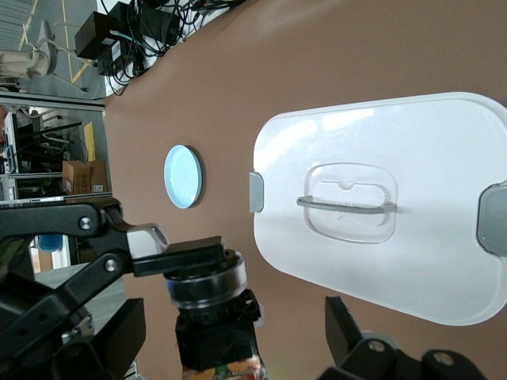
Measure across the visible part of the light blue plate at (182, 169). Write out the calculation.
Actual size ≈ 17.8 cm
Edges: (182, 146), (182, 207)
Size in the image = 207 − 146 = 61 px
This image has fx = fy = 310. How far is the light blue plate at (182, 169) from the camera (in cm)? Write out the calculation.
Distance = focal length × actual size ÷ size in the image = 310 × 17.8 ÷ 61 = 90.5 cm
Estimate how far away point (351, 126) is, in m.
0.364
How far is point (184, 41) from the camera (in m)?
0.846
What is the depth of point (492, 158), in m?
0.273
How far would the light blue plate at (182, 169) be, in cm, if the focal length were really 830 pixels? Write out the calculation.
Distance = focal length × actual size ÷ size in the image = 830 × 17.8 ÷ 61 = 242.2 cm
